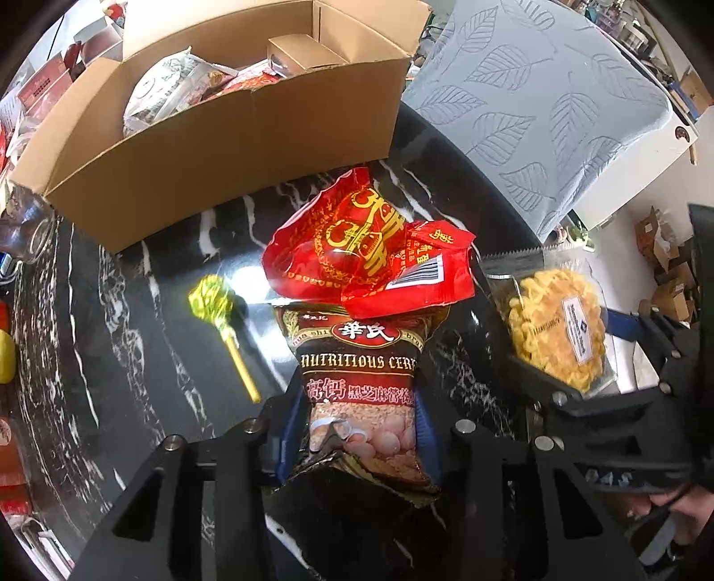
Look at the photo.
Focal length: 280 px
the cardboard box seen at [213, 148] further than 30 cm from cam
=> no
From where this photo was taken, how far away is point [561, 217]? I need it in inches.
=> 14.9 in, roughly.
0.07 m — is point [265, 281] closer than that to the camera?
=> no
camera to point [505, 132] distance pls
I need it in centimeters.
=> 35.7 cm from the camera.
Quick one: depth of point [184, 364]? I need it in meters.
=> Estimated at 0.135 m.
